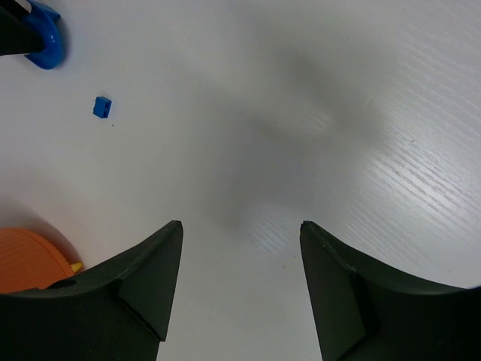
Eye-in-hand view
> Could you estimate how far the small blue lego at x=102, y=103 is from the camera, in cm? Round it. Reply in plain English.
Looks like 25 cm.
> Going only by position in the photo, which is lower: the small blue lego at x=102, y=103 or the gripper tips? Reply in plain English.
In the photo, the gripper tips appear lower than the small blue lego at x=102, y=103.
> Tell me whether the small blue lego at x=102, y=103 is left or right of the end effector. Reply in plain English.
Left.
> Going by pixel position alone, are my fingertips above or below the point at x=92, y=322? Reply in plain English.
In the camera image, the fingertips are above the point at x=92, y=322.
